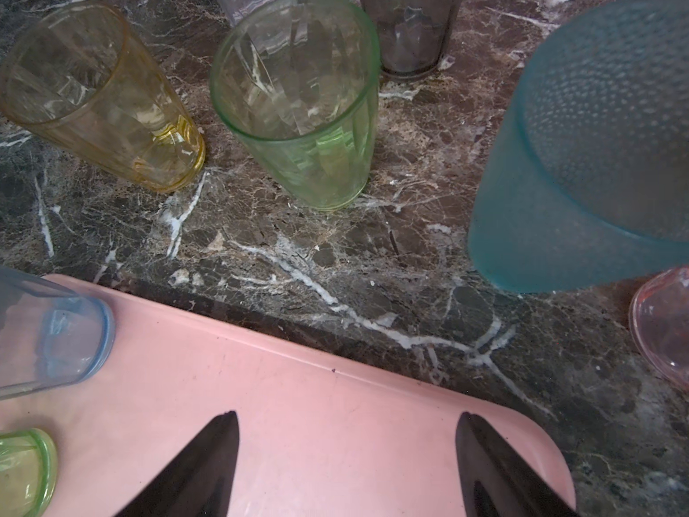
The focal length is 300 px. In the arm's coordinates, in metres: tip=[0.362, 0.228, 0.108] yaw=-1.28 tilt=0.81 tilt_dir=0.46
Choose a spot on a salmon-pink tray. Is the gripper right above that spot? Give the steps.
Salmon-pink tray: pixel (346, 429)
Spot straight below the gripper: (368, 403)
Gap right in the image ≈ -0.012 m
Gap up in the image ≈ -0.013 m
Image right, in the arm's axes = (cos(yaw), sin(yaw)) = (cos(-1.28), sin(-1.28)) = (0.287, -0.958)
Image up, in the arm's axes = (-sin(yaw), cos(yaw)) = (0.958, 0.287)
Move = gap right · image right + gap up · image up = -0.012 · (0.287, -0.958) + (-0.013) · (0.958, 0.287) = (-0.016, 0.008) m
New position = tip + move = (0.362, 0.228) + (-0.016, 0.008) = (0.346, 0.236) m
Distance to move = √((-0.016)² + 0.008²) = 0.018 m
Lined up (within 0.02 m)? 0.018 < 0.02, so yes
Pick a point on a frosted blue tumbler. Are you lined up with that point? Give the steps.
Frosted blue tumbler: pixel (18, 336)
Spot straight below the gripper: (368, 403)
Gap right in the image ≈ -0.180 m
Gap up in the image ≈ 0.035 m
Image right, in the arm's axes = (cos(yaw), sin(yaw)) = (cos(-1.28), sin(-1.28)) = (0.287, -0.958)
Image up, in the arm's axes = (-sin(yaw), cos(yaw)) = (0.958, 0.287)
Move = gap right · image right + gap up · image up = -0.180 · (0.287, -0.958) + 0.035 · (0.958, 0.287) = (-0.018, 0.182) m
New position = tip + move = (0.362, 0.228) + (-0.018, 0.182) = (0.344, 0.410) m
Distance to move = √((-0.018)² + 0.182²) = 0.183 m
Lined up (within 0.02 m)? 0.183 ≥ 0.02, so no
